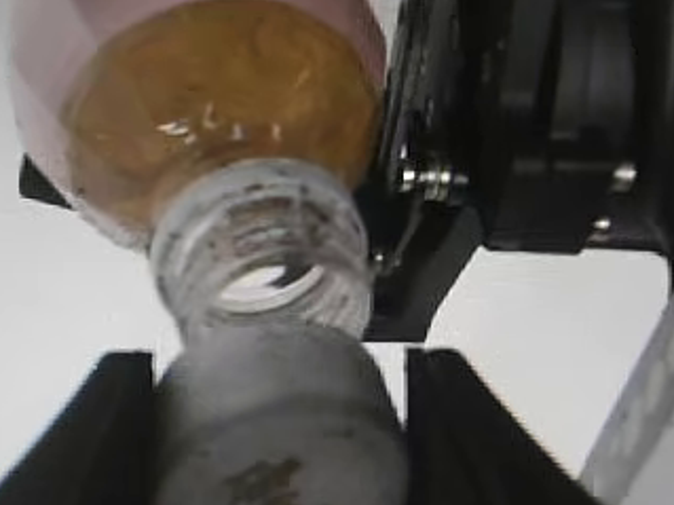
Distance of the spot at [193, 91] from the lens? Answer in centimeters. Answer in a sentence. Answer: Looking through the camera, the spot at [193, 91] is about 14.3 centimeters away.
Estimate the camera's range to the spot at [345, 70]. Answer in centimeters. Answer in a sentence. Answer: The depth of the spot at [345, 70] is 15.5 centimeters.
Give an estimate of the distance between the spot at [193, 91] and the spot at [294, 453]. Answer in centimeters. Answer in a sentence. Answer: The direct distance between the spot at [193, 91] and the spot at [294, 453] works out to 5.8 centimeters.
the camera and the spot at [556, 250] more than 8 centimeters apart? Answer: Yes.
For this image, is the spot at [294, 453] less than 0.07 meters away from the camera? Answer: No.
